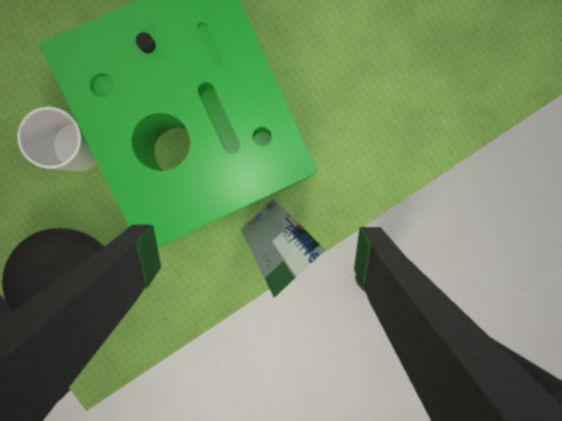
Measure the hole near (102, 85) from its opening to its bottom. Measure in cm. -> 0.6
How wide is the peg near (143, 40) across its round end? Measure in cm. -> 1.5
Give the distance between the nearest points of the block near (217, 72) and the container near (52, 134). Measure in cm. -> 0.6
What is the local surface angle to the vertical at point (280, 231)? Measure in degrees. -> 22
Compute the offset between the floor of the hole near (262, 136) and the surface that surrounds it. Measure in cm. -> 2.1
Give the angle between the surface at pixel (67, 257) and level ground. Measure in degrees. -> 0
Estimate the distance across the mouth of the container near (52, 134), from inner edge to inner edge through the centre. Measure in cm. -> 5.4
